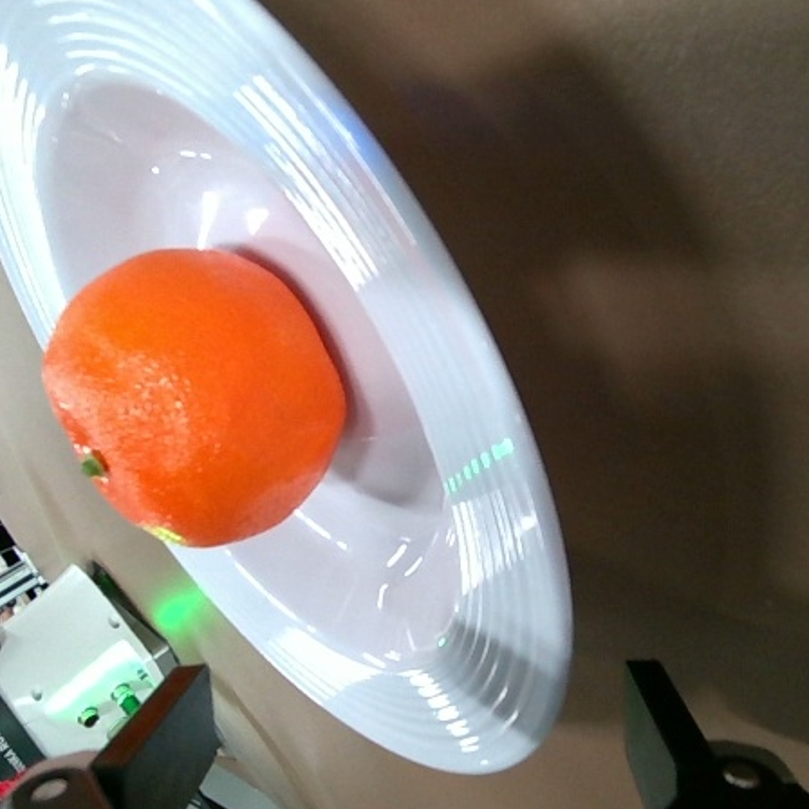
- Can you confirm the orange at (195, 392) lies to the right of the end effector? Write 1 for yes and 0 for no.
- 0
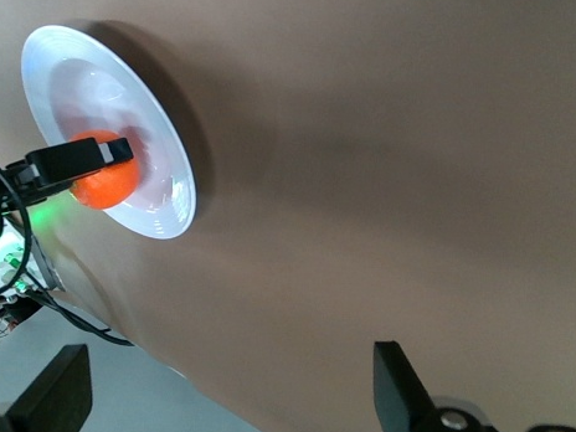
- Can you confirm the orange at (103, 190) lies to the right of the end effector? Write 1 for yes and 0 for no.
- 0
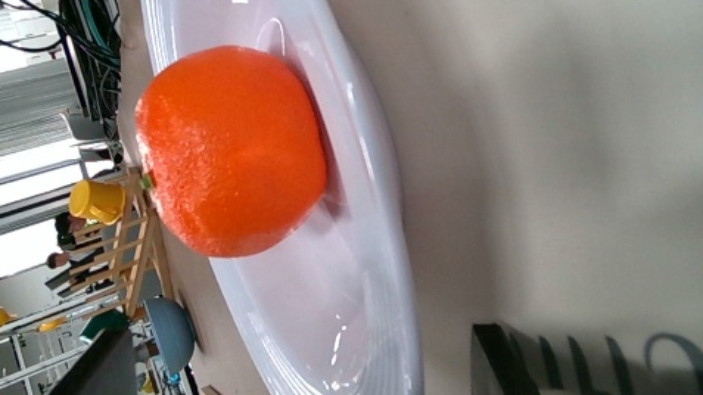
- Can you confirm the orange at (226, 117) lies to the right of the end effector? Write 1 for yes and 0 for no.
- 0
